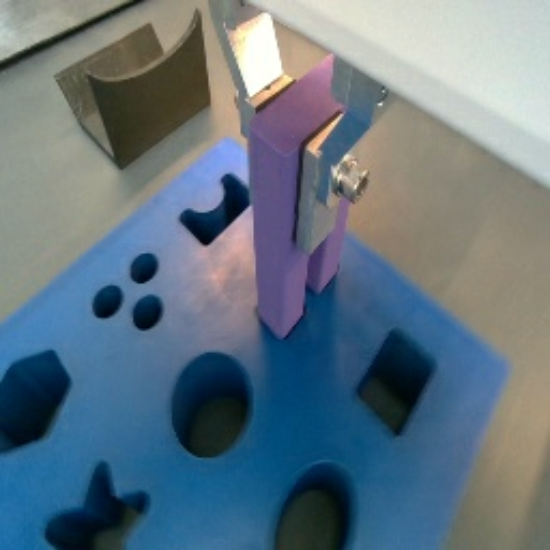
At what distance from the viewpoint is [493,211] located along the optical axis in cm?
30.7

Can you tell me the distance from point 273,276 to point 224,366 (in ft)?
0.196

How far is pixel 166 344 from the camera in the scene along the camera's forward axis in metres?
0.190

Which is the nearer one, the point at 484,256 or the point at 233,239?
the point at 233,239

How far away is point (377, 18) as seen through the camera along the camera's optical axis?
6.9cm

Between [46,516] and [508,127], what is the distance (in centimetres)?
19.9

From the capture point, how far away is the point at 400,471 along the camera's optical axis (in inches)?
6.31

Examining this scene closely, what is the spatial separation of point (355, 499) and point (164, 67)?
1.035 ft

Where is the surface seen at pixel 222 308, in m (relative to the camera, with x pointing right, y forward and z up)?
(-0.028, 0.202, -0.014)

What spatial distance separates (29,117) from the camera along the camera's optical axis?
37.5cm

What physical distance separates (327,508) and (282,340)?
0.079 m

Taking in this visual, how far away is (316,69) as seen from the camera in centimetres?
13.5

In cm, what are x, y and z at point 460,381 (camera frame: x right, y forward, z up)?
(10.4, 18.1, -4.2)

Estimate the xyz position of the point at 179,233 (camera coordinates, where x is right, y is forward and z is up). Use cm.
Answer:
(-6.0, 22.8, 2.3)

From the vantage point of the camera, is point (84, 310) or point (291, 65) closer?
point (84, 310)

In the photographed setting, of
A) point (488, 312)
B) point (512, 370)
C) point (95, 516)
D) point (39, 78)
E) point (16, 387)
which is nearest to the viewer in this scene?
point (95, 516)

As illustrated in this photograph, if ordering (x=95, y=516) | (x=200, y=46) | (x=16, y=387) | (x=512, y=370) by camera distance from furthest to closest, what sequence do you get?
1. (x=200, y=46)
2. (x=512, y=370)
3. (x=16, y=387)
4. (x=95, y=516)

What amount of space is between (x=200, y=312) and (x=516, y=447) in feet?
0.691

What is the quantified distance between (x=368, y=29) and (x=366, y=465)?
0.143 metres

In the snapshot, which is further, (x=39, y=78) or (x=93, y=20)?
(x=93, y=20)

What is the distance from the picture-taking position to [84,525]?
0.165 m

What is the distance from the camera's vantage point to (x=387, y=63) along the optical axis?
0.070 m

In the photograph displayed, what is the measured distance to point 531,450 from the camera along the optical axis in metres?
0.213
